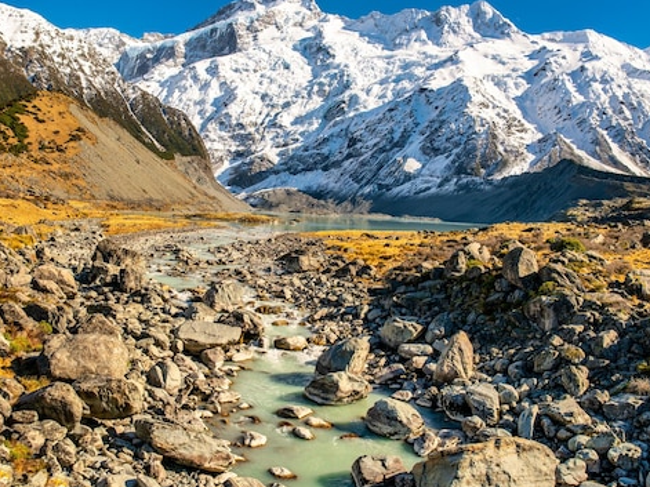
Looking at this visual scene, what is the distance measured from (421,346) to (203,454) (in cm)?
1370

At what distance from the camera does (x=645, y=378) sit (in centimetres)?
1943

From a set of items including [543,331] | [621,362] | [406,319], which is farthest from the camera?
[406,319]

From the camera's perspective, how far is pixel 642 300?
25541 mm

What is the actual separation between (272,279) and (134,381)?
99.3 feet

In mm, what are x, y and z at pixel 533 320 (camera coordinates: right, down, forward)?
(10177, 3790, 25795)

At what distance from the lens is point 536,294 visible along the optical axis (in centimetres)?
2697

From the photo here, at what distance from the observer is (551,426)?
17664 millimetres

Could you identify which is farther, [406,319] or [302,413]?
[406,319]

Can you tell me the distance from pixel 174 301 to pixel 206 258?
28.7 m

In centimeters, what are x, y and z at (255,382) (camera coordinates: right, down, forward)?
(-309, 621, 2306)

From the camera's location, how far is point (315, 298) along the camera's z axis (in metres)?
39.2

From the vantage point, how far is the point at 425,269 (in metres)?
38.1

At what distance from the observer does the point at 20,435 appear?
552 inches

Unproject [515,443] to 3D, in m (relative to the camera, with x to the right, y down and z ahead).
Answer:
(5.14, 5.42, 14.26)

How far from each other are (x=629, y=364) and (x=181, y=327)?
2001cm

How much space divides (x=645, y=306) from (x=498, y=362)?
7.34m

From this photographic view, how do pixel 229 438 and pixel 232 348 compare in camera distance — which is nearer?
pixel 229 438

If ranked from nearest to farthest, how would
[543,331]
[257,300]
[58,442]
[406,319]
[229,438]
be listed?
[58,442], [229,438], [543,331], [406,319], [257,300]

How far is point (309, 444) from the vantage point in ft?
58.1

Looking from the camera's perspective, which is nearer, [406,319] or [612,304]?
[612,304]

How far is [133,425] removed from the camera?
1657cm

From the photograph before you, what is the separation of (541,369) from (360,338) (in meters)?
8.12
